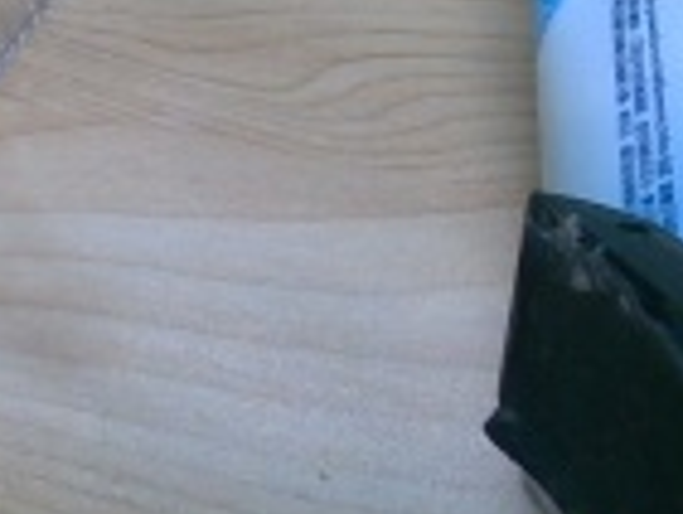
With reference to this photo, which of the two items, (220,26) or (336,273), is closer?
(336,273)

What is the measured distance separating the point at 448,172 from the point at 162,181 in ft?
0.18

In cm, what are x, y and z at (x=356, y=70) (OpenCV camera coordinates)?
(0.2, -3.8, 21.6)

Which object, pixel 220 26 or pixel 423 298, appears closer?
pixel 423 298

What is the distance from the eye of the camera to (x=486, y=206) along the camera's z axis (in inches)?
7.81

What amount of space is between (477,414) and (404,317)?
0.02 meters

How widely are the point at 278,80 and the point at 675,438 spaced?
14.7cm

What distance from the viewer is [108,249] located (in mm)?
194

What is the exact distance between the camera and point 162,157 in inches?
8.09

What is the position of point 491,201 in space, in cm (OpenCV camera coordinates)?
(2.6, -1.0, 19.9)

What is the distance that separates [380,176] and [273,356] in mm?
42

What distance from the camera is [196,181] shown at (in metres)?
0.20

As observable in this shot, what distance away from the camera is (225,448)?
0.17m

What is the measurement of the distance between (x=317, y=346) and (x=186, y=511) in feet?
0.12

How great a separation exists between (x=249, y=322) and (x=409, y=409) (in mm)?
31

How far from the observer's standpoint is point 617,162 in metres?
0.16

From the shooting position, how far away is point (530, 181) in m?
0.20

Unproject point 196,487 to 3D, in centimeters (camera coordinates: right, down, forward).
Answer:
(-2.4, 3.7, 17.1)

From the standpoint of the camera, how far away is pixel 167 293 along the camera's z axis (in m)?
0.19

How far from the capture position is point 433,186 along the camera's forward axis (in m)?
0.20
